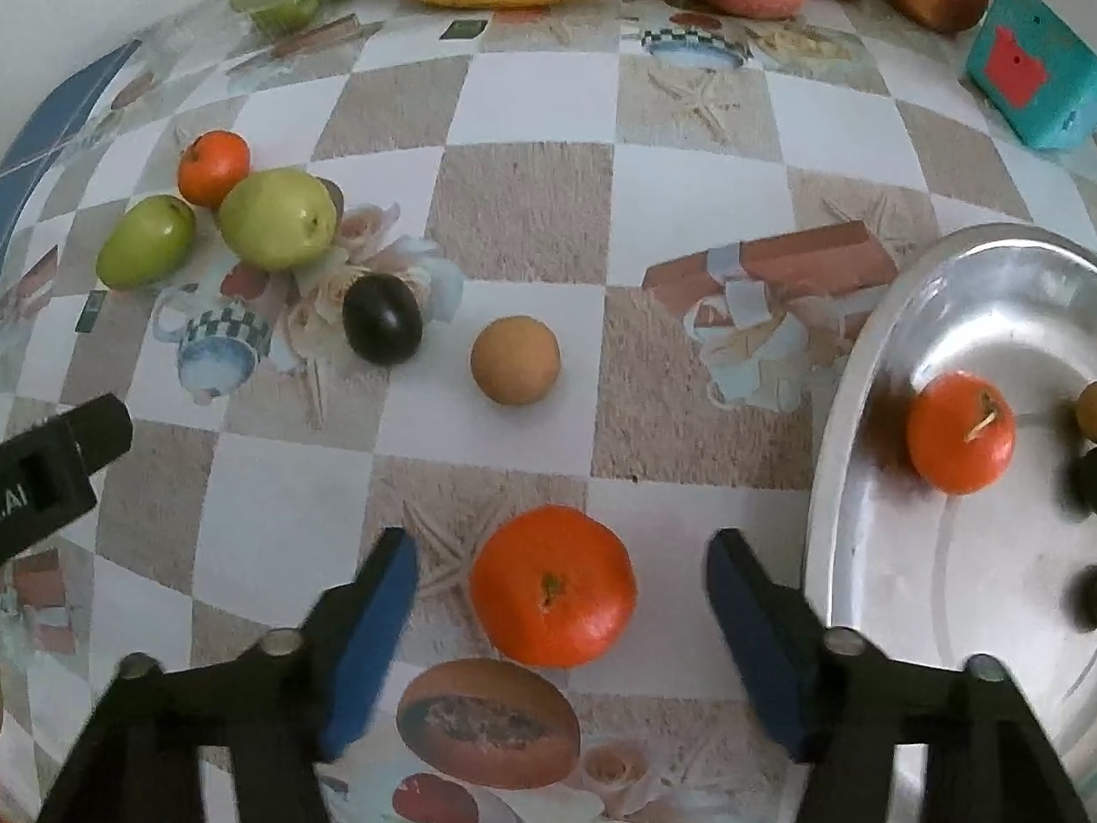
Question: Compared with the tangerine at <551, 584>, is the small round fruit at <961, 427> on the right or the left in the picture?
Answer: Right

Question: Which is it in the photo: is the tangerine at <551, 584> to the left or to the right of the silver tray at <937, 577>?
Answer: Left

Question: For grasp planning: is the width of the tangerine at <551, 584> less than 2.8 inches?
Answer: Yes

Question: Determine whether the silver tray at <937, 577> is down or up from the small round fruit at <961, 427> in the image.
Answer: Down

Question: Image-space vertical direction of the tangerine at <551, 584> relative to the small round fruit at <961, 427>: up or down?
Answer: Down

